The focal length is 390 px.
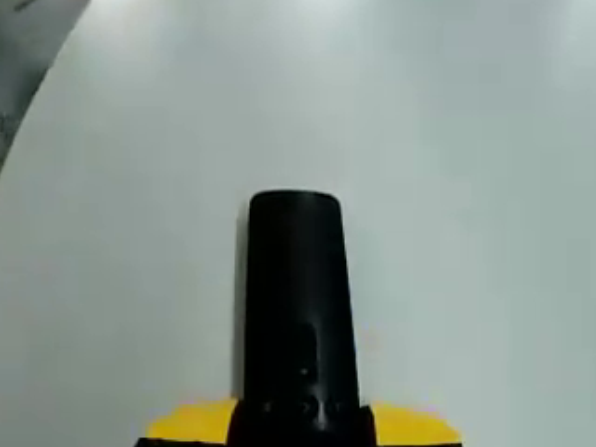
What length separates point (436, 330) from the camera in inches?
5.69

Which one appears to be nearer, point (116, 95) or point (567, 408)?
point (567, 408)

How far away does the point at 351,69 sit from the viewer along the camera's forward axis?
0.234 m

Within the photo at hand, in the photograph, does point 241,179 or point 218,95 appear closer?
point 241,179

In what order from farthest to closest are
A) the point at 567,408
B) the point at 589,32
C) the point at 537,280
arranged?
the point at 589,32 > the point at 537,280 > the point at 567,408

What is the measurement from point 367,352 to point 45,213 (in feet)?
0.532

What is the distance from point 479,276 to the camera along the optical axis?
0.158 metres

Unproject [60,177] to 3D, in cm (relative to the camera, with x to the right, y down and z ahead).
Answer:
(-12.5, -2.3, 17.9)

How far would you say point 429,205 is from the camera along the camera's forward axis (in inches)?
6.98

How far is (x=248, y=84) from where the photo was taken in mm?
222

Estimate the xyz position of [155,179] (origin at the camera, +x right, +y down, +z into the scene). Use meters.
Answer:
(-0.069, -0.021, 0.180)

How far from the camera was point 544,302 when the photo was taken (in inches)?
5.92

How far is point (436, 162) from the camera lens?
19.3 centimetres

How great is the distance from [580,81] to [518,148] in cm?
14.6

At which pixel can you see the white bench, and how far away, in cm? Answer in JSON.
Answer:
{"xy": [481, 110], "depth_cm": 22.0}

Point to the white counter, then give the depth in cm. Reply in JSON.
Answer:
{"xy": [537, 203], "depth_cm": 18.1}

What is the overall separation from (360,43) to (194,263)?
19.3 cm

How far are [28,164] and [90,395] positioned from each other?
0.448 feet

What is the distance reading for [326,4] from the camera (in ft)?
0.943

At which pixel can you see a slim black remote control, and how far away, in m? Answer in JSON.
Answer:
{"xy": [298, 399], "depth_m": 0.106}
